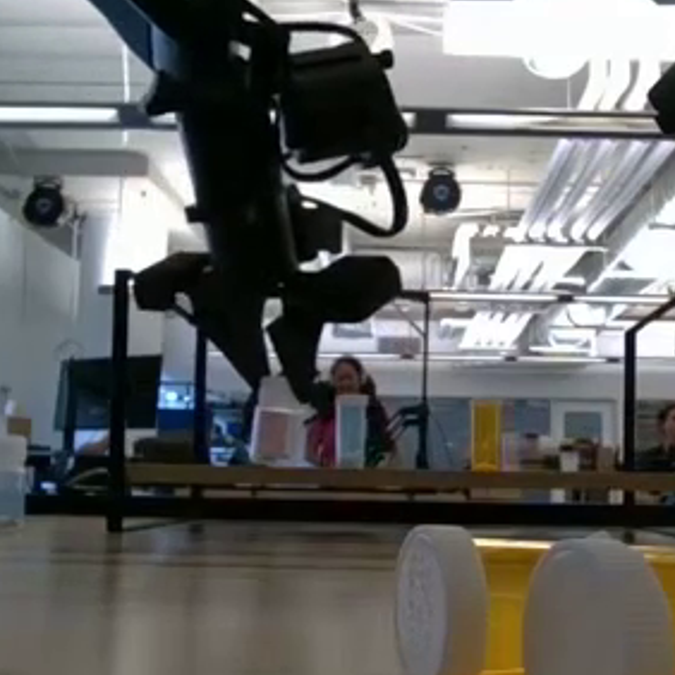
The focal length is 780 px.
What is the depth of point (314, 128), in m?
0.479
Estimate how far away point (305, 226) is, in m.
0.522
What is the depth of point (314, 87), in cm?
47.7
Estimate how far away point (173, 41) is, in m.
0.456
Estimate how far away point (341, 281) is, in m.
0.474
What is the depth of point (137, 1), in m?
0.447
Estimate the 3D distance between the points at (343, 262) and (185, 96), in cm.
13.4
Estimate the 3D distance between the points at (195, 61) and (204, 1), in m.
0.034
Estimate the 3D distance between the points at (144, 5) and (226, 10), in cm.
4.6
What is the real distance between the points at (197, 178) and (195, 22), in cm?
8.7
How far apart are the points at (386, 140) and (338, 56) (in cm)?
6.1
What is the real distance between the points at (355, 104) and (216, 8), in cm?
9.5
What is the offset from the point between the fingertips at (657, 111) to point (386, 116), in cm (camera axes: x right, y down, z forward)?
-13.8, -3.5, 9.9
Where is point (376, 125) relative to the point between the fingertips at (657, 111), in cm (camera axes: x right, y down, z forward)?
-14.4, -2.9, 10.0
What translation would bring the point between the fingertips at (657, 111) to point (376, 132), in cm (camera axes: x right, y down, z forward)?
-14.4, -2.6, 10.3
